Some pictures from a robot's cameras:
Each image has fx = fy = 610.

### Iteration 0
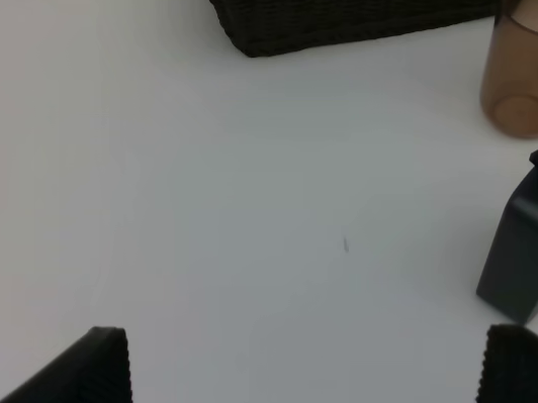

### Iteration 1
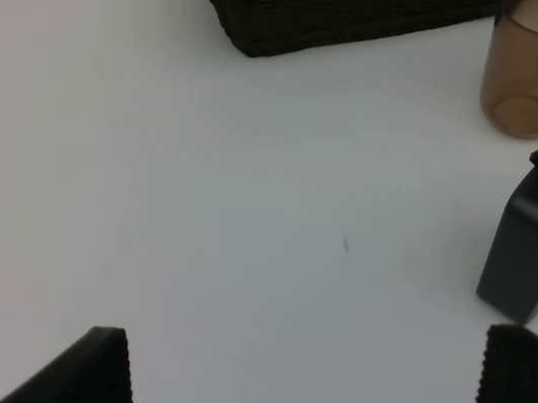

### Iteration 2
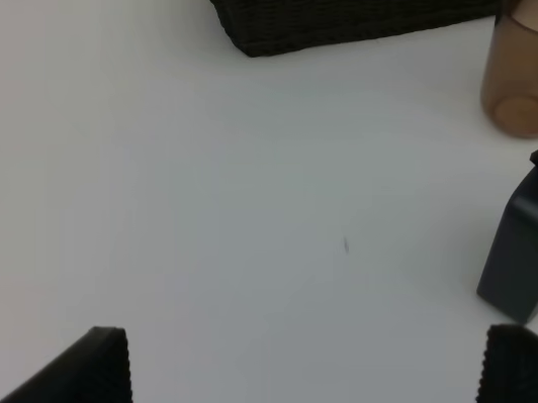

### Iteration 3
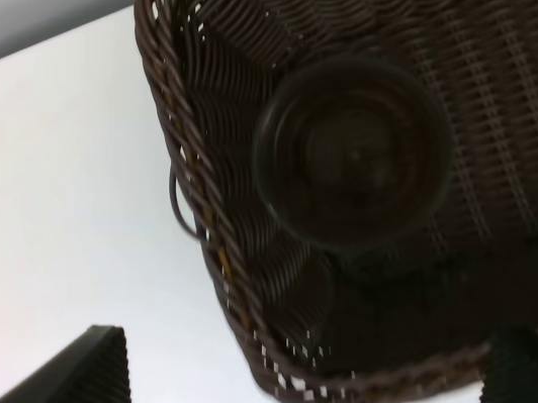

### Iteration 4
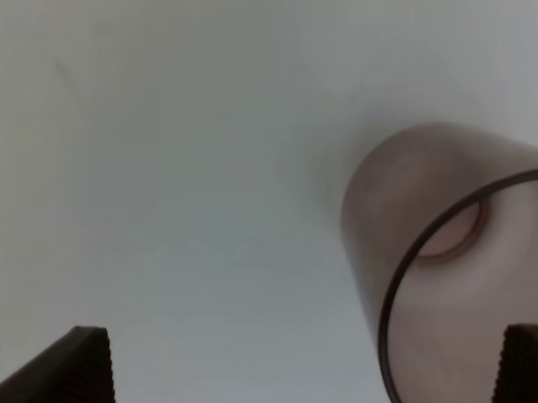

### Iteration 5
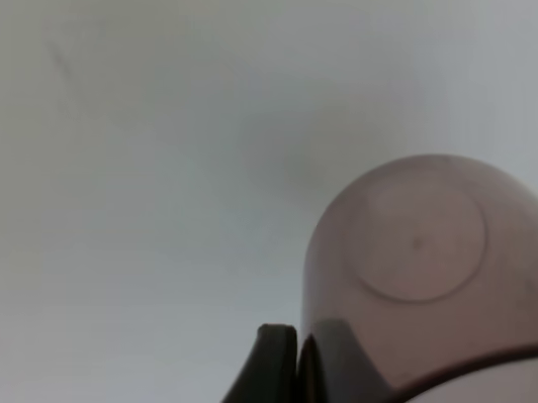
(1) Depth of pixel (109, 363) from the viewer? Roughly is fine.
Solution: 0.23 meters.
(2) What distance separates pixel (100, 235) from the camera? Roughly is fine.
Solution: 0.21 meters.
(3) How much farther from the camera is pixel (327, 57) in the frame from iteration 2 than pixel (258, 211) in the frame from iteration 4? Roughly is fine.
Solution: 0.28 meters.
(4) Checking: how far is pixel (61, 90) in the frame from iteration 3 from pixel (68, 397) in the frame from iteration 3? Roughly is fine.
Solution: 0.27 meters.
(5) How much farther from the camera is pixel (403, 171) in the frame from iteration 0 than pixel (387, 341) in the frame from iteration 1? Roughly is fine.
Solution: 0.07 meters.
